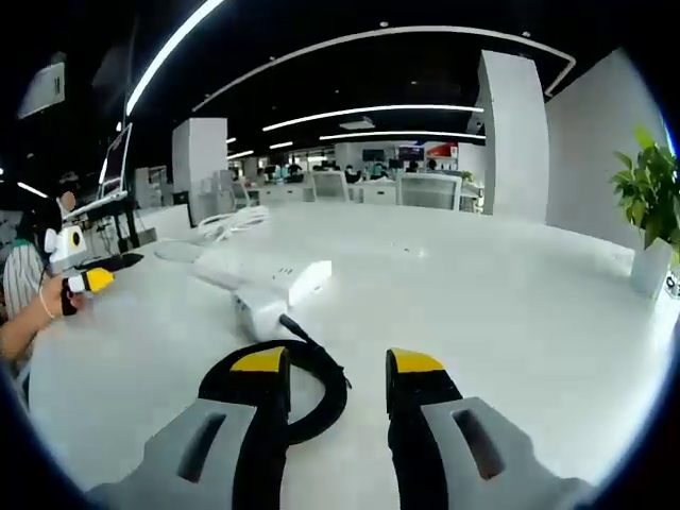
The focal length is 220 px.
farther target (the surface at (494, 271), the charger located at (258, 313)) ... the surface at (494, 271)
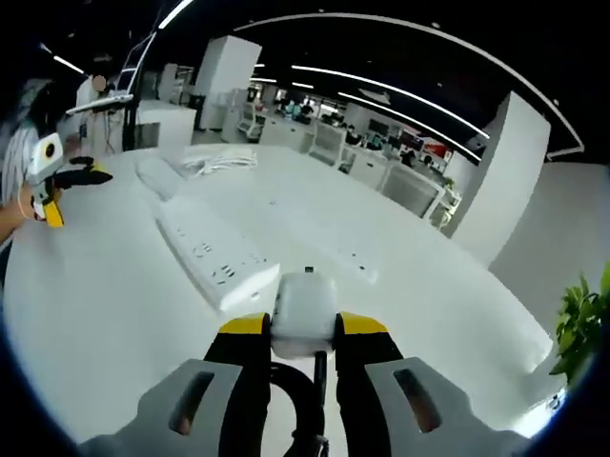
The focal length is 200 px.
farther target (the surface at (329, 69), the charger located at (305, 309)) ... the surface at (329, 69)
